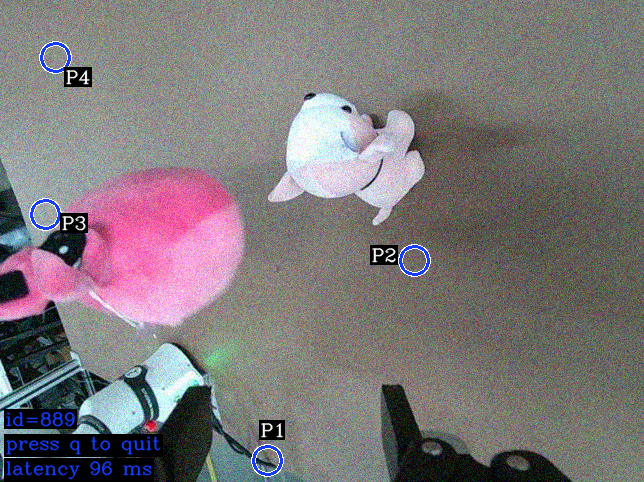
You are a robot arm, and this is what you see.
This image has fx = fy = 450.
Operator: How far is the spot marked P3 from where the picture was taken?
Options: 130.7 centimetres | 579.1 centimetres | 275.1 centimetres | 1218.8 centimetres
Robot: 130.7 centimetres
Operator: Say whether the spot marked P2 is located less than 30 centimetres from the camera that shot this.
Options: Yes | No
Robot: No
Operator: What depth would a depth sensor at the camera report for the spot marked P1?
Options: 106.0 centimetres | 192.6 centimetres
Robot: 106.0 centimetres
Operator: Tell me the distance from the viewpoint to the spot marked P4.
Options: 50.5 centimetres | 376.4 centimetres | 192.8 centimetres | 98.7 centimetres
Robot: 98.7 centimetres
